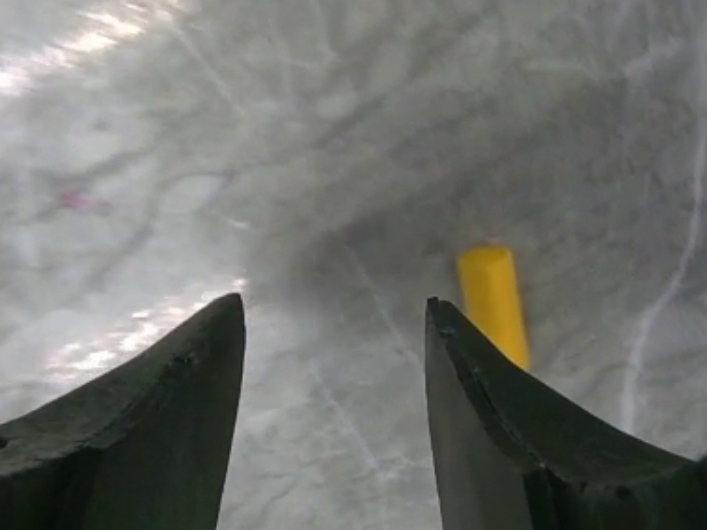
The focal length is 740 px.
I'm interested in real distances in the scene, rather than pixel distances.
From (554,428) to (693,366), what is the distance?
111 mm

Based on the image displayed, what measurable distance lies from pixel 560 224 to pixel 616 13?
0.047 meters

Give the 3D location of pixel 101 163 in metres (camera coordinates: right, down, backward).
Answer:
(-0.058, -0.024, -0.168)

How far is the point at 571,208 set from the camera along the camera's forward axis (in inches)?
6.56

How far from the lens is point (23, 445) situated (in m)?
0.078

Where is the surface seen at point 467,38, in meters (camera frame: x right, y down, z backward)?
(0.024, -0.049, -0.155)

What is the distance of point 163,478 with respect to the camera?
94 millimetres

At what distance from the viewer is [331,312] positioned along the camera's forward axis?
178mm

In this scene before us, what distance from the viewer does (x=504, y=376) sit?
0.339 ft

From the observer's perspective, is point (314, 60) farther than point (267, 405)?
No

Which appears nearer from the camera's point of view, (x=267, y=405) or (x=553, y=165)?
(x=553, y=165)

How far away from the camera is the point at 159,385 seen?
0.100 m

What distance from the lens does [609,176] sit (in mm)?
164

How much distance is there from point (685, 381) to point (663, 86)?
0.073 metres

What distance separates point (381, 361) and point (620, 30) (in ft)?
0.306

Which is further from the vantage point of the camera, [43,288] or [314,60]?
[43,288]

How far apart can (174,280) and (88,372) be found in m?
0.035

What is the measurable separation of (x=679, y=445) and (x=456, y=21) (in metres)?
0.119

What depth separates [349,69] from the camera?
0.158 meters

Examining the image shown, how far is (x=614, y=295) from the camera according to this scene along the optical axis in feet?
0.569

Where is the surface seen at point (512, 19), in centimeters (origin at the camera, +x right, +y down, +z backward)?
(3.4, -5.2, -15.3)
